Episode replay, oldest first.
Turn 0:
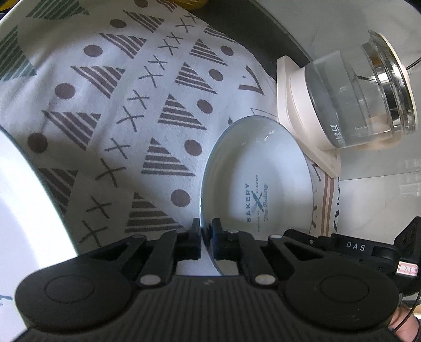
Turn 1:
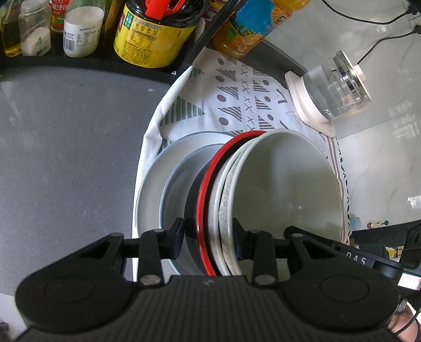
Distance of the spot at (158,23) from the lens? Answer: about 168mm
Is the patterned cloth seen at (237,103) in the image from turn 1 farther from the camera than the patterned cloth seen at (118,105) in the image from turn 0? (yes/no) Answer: yes
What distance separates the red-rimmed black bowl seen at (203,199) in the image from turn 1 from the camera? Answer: about 125mm
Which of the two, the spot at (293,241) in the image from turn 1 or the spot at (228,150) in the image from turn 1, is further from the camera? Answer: the spot at (228,150) in the image from turn 1
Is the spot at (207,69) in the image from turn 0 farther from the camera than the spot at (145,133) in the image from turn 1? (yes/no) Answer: no
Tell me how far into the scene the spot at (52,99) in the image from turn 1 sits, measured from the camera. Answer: about 184mm
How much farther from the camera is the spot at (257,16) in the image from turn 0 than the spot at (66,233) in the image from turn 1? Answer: 64mm
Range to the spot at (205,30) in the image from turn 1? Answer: about 187mm
